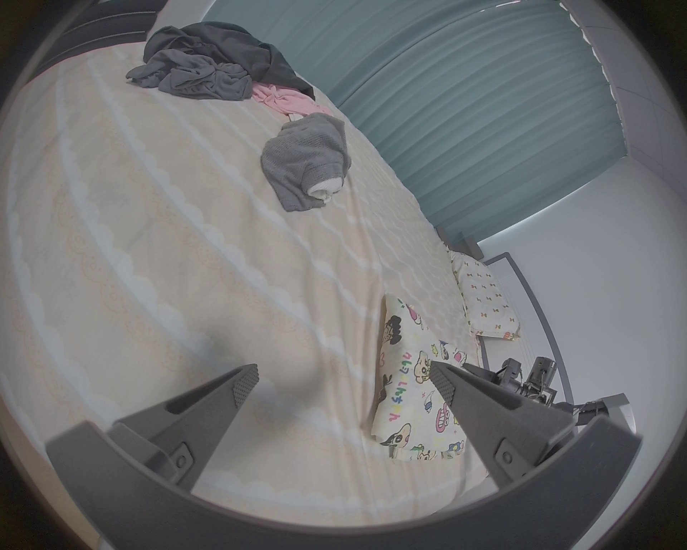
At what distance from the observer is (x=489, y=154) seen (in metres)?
1.018

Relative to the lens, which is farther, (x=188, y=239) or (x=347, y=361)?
(x=347, y=361)

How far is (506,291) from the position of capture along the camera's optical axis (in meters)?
1.056

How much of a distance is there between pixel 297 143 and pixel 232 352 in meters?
0.253

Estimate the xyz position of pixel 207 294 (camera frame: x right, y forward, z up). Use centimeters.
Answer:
(-10.5, 12.5, -1.5)

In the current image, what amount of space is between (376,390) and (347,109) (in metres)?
1.584

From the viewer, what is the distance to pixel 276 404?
0.126m

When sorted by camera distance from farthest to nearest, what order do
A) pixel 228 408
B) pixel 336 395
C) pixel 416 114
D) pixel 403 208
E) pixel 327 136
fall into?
pixel 416 114 → pixel 403 208 → pixel 327 136 → pixel 336 395 → pixel 228 408

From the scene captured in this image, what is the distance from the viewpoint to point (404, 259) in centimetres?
46.1

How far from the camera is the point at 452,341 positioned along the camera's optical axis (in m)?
0.515

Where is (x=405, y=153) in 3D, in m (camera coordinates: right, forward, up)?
(0.478, 1.210, 0.926)

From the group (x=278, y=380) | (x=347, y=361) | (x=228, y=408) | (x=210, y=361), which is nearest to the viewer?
(x=228, y=408)

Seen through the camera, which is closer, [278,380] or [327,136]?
[278,380]

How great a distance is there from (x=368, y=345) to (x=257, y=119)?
0.435 metres

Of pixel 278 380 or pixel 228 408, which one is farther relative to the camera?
pixel 278 380

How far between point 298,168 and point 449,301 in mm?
703

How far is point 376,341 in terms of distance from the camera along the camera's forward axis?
0.240m

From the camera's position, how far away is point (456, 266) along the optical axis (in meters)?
1.145

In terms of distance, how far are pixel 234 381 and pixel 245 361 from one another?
0.063 metres

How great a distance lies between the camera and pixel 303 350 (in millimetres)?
166

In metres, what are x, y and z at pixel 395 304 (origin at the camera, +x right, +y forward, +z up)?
(0.076, 0.258, -0.041)

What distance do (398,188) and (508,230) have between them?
1.341m

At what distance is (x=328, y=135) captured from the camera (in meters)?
0.227
